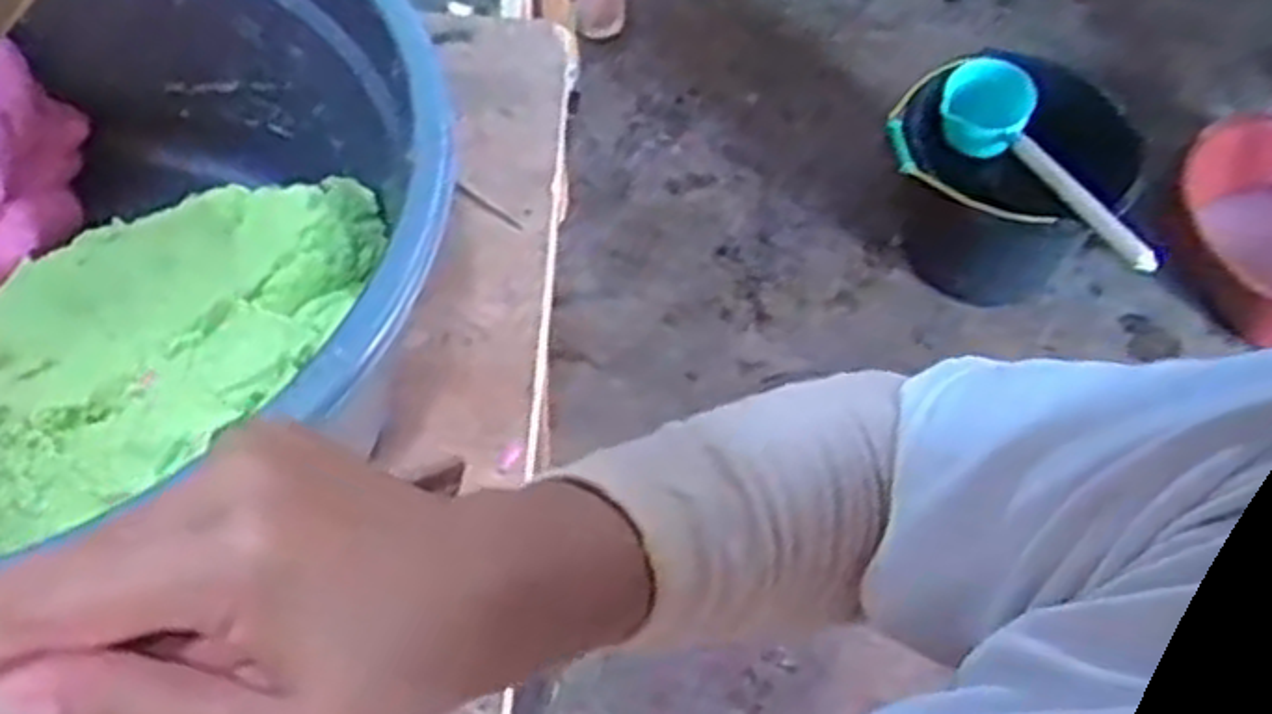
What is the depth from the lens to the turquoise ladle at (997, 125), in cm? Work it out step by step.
Edge pixels: (938, 112), (1159, 261)
Real size parallel to the image plane ≈ 34.9 cm
Size in the image = sqrt((1159 - 938)^2 + (261 - 112)^2) = 267 px
Focal length ≈ 1270 px
Depth = focal length * real size / size in the image = 1270 * 34.9 / 267 = 166.0 cm
